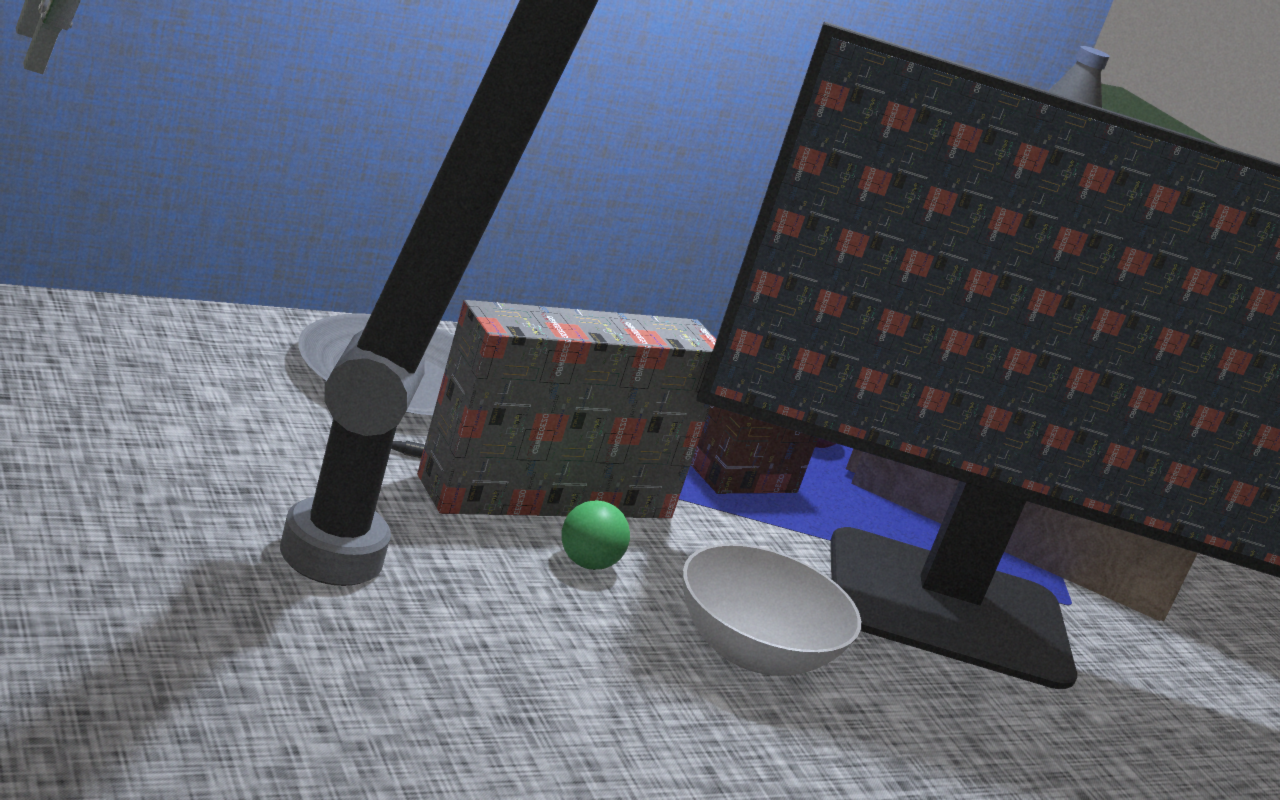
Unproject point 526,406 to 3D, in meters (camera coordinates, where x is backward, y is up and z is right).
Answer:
(-1.447, -0.005, -0.093)

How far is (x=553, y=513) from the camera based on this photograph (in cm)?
151.6

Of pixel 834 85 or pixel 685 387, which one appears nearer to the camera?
pixel 834 85

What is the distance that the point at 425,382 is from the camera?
5.476 ft

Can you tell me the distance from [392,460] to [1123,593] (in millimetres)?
704

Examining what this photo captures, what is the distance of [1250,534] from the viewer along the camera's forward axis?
4.966 ft

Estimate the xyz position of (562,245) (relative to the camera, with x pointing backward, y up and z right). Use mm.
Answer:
(-2143, 188, -94)

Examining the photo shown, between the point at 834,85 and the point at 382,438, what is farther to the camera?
the point at 834,85

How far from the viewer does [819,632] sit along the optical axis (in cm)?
143.6

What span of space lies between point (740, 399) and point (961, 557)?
9.79 inches

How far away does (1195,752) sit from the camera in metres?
1.477

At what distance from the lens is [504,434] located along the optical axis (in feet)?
4.765

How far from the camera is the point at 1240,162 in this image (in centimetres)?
138.5

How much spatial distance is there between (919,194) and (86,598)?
0.707 meters

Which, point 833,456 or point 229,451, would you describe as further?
point 833,456

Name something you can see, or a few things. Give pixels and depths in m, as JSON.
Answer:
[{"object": "bowl", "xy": [767, 609], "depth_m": 1.460}, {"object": "ball", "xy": [595, 535], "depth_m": 1.425}]

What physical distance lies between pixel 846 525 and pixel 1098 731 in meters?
0.315

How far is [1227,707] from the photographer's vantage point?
1562mm
